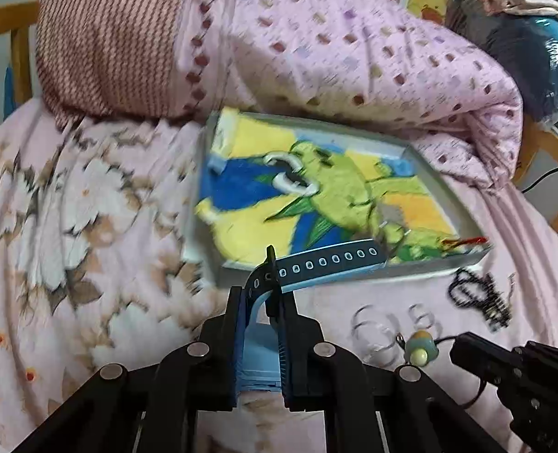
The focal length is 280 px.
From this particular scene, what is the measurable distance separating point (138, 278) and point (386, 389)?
0.185 meters

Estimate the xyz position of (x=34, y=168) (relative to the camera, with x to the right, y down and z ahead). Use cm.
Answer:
(-27.5, -6.6, 22.6)

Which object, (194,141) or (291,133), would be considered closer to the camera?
(194,141)

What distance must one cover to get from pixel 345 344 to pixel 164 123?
35.7cm

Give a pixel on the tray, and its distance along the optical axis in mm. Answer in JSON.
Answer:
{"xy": [436, 184], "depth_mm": 403}

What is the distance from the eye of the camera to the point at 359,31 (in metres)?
0.333

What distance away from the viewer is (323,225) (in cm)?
29.4

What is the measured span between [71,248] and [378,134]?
457 millimetres

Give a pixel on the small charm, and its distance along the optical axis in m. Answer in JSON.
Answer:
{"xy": [421, 348], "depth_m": 0.152}

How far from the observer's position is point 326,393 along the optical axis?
0.221 ft

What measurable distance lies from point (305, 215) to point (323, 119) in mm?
193

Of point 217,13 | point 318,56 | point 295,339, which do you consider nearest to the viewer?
point 295,339

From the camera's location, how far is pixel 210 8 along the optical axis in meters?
0.265

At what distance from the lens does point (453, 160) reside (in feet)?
1.562

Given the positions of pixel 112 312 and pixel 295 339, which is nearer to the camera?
pixel 295 339

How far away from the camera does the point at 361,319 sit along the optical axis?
224mm

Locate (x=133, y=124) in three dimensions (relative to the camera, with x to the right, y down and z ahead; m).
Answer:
(-0.209, -0.148, 0.351)

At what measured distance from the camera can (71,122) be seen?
300 mm

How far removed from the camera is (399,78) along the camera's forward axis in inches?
13.60
